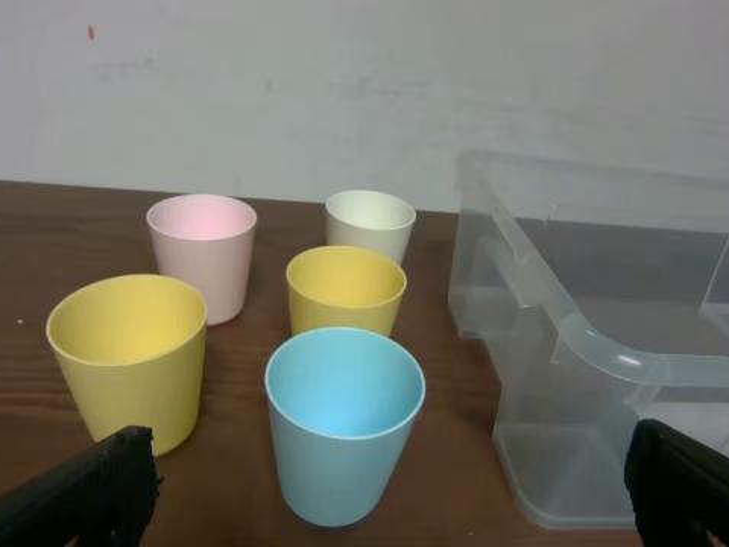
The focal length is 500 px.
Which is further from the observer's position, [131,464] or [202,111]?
[202,111]

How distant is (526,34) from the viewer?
1.733 ft

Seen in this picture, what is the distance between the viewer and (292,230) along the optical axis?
54.5cm

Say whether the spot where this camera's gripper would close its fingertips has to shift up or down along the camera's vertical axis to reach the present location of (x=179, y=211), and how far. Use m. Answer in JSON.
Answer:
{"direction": "up", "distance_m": 0.081}

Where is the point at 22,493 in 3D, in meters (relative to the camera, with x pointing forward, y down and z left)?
(0.069, 0.030, 0.047)

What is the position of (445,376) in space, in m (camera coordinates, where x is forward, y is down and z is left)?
(0.370, 0.077, -0.062)

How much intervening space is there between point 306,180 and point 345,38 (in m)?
0.163

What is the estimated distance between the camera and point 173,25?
0.499 metres

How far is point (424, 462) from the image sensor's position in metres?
0.299

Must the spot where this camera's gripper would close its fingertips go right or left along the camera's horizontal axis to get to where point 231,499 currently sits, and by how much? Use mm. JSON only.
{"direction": "left", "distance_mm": 73}

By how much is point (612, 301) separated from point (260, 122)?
0.423 m

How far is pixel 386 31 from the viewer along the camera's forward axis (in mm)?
517

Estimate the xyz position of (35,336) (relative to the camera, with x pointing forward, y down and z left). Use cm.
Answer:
(35.5, 4.5, 23.3)

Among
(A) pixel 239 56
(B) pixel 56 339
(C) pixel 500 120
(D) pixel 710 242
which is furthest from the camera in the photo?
(C) pixel 500 120

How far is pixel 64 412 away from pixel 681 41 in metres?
0.688

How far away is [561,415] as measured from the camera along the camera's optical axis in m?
0.227

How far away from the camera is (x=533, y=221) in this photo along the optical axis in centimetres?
43.5

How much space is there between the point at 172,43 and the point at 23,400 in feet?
1.220

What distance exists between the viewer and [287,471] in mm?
243

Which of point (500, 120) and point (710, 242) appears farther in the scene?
point (500, 120)

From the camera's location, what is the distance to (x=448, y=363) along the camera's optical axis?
383 millimetres

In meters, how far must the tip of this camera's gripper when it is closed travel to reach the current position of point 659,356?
0.146

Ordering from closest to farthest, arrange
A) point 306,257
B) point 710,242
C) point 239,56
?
1. point 306,257
2. point 710,242
3. point 239,56

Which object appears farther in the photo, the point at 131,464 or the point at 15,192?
the point at 15,192

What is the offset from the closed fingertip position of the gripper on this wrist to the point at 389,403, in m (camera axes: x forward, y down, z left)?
(0.172, 0.036, -0.011)

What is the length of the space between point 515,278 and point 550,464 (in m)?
0.094

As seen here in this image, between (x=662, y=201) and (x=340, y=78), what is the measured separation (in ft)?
1.136
